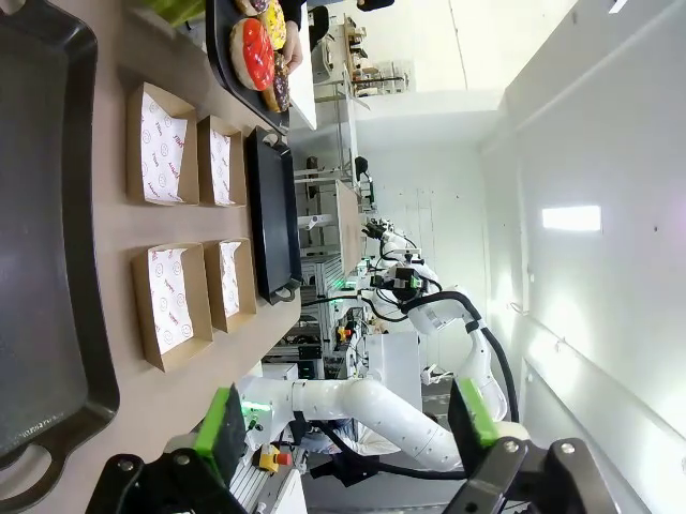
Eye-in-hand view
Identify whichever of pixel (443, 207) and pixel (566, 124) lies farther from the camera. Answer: Pixel (443, 207)
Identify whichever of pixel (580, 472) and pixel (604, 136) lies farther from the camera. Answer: Pixel (604, 136)
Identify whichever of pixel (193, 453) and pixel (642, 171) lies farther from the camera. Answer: Pixel (642, 171)
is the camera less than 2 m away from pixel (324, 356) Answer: No
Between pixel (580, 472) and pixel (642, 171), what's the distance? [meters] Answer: 2.61 m
